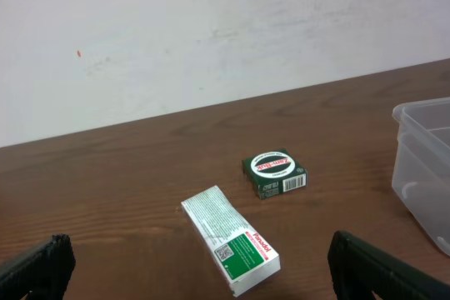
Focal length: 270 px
Q1. Estimate how far the container at (427, 166) sits to the left or right of the gripper tips. (Unit: metres)
A1. right 0.209

Q2. Is the green Zam-Buk box at (277, 174) leftward or rightward of the gripper?
A2. right

Q3. How much does the wrist need to advance for the fingertips to be even with the container at (427, 166)? (Unit: metres) Digits only.
A3. 0.139

Q4. Please tell me the depth of the green Zam-Buk box at (277, 174) as seen from the camera. (Unit: metres) Digits only.
A4. 0.335

